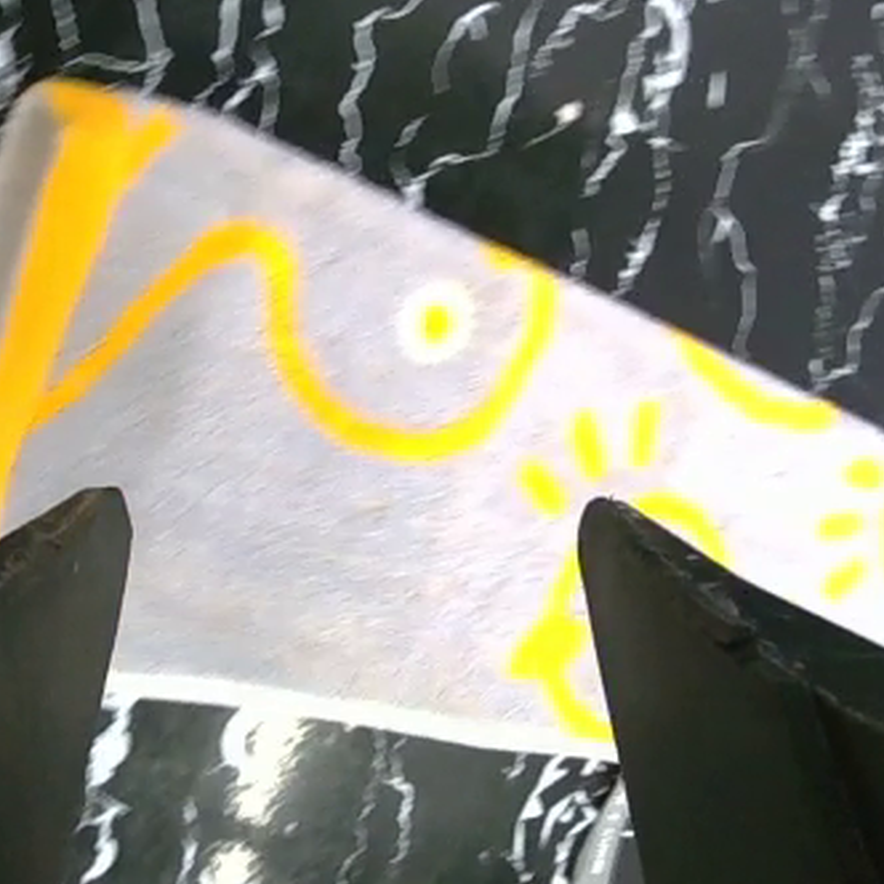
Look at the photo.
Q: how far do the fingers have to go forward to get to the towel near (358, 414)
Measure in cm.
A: 7.8 centimeters
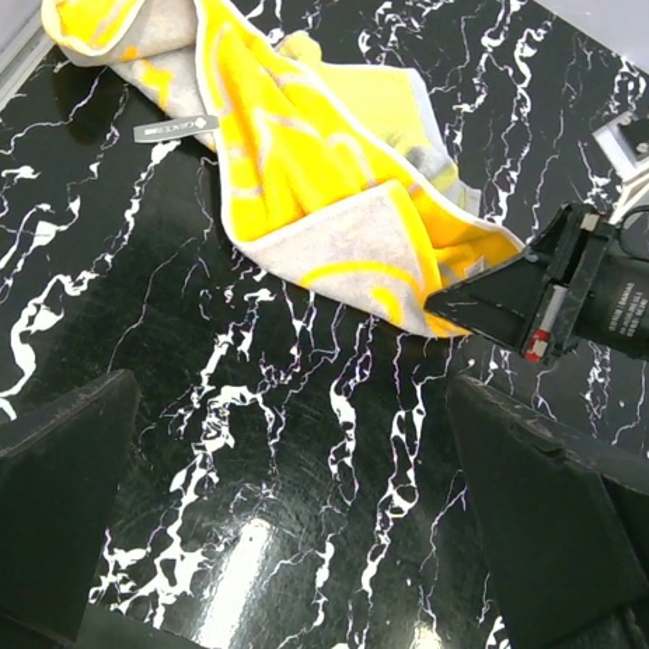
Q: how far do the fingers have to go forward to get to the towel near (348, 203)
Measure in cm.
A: 24.3 centimeters
